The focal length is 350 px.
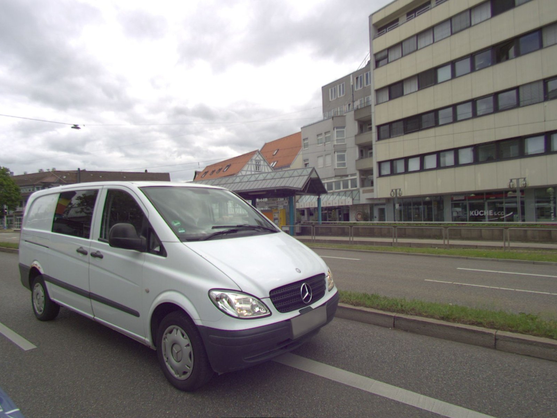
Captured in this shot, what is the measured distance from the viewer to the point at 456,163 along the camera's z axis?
31.5 meters

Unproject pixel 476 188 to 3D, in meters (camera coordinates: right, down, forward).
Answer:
(16.47, -1.66, 29.93)

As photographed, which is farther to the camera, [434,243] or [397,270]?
[434,243]

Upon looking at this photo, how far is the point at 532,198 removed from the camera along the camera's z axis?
29.0 metres

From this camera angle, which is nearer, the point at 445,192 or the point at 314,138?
the point at 445,192

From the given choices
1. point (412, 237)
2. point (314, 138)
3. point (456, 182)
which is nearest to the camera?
point (412, 237)

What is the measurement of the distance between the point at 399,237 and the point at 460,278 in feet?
46.3

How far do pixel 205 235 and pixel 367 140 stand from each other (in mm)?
38383

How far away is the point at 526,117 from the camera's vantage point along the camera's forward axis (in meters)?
27.2

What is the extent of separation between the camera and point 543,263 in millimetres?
11649

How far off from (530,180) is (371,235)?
13.7 metres

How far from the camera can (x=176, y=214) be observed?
15.6 ft

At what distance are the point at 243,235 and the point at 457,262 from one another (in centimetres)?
1093

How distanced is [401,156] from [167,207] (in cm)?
3377

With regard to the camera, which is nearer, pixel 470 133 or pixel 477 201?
pixel 470 133

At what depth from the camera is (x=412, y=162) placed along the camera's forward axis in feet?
115

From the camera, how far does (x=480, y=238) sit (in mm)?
19930

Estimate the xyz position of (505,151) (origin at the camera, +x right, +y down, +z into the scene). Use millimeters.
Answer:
(19279, -4741, 30689)

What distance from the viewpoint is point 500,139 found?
2854 centimetres

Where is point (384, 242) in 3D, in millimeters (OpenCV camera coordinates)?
(5895, 1855, 19814)

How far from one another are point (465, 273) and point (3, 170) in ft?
260

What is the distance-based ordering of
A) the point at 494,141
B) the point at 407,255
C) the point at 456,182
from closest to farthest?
the point at 407,255
the point at 494,141
the point at 456,182

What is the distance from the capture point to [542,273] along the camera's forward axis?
990 centimetres
